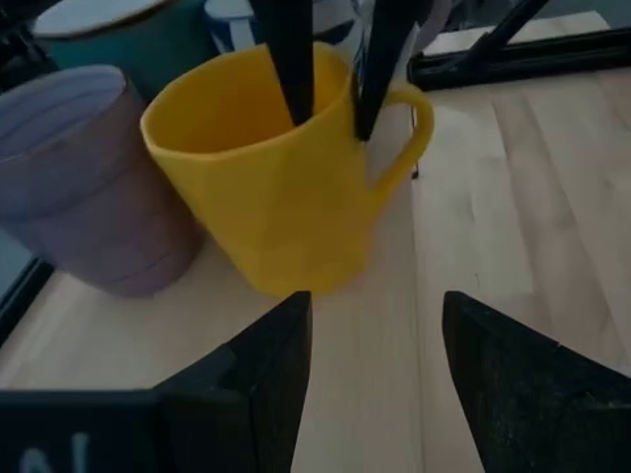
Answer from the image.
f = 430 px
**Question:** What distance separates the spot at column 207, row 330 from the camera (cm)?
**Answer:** The spot at column 207, row 330 appears at a camera distance of 21 cm.

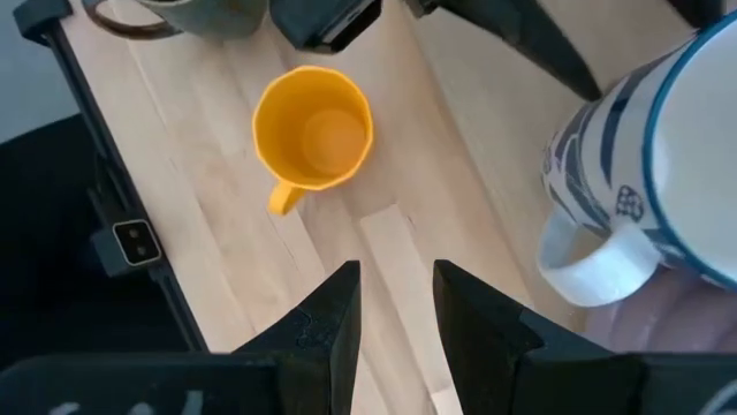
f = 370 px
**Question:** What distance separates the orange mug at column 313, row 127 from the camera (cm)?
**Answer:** The orange mug at column 313, row 127 appears at a camera distance of 36 cm.

